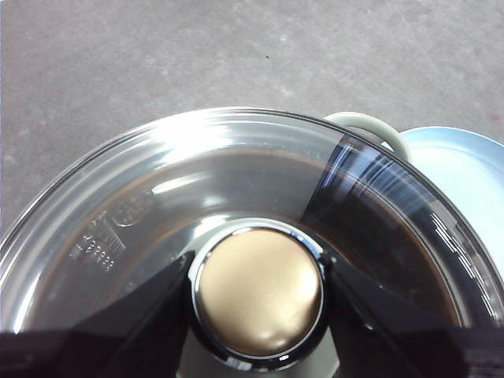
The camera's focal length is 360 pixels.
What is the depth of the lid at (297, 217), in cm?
17.0
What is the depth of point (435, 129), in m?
0.37
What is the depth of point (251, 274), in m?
0.10
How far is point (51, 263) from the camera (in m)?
0.17
